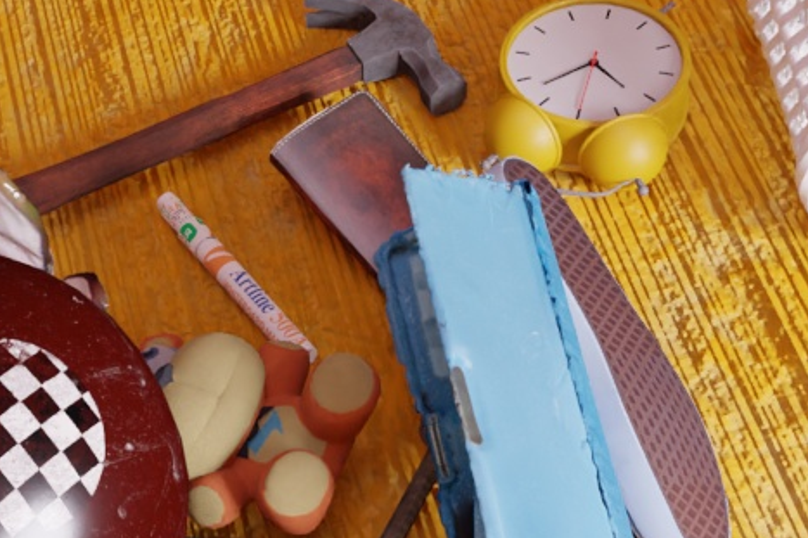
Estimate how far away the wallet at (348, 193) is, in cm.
91.4
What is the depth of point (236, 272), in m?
0.913
